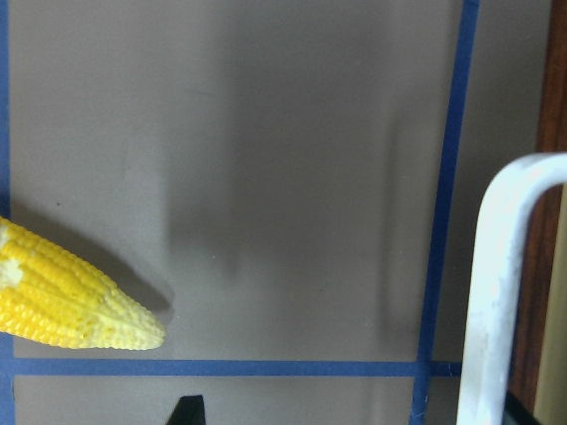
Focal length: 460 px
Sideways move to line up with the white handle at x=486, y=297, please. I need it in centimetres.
About 4.2 centimetres right, I think.

